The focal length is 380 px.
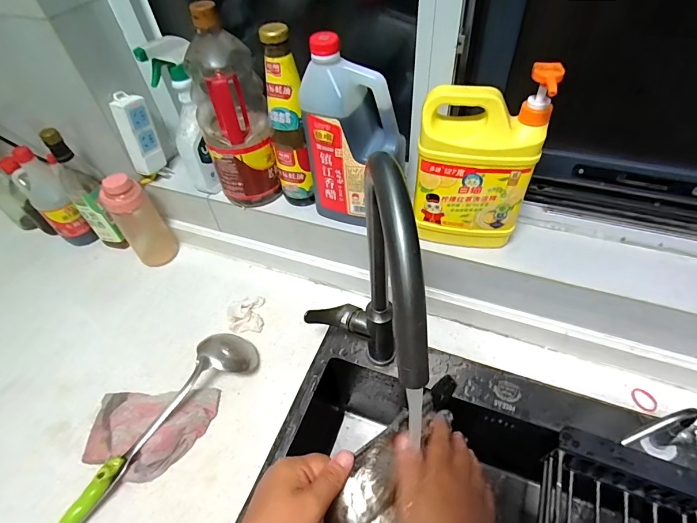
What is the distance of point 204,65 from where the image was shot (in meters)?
0.512

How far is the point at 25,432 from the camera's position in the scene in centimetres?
57.3

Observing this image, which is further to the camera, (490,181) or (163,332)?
(163,332)

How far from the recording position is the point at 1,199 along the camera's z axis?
86.5 centimetres

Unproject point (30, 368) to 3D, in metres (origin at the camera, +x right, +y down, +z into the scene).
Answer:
(-0.526, 0.177, 0.637)

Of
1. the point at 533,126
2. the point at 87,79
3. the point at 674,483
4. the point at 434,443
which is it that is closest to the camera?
the point at 434,443

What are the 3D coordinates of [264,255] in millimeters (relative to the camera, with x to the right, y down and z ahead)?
(-163, -12, 749)

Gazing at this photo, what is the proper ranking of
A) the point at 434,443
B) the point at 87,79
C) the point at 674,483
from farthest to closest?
the point at 87,79
the point at 674,483
the point at 434,443

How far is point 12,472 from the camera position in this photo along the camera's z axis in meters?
0.543

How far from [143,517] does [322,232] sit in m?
0.464

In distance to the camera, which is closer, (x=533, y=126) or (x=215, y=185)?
(x=533, y=126)

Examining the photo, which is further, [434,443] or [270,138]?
[270,138]

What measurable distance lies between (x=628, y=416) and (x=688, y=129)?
1.324 ft

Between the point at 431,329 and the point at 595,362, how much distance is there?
254 millimetres

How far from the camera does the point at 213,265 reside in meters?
0.771

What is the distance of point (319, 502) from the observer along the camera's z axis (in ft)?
0.984

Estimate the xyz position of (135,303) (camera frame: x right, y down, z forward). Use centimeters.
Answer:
(-39.9, 7.9, 72.0)

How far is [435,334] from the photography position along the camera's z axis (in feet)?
2.073

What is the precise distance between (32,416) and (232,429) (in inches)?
12.26

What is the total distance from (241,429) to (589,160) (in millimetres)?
647

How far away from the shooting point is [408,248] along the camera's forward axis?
25.2cm

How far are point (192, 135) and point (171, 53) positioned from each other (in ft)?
0.387

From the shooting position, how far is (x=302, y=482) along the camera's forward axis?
313mm
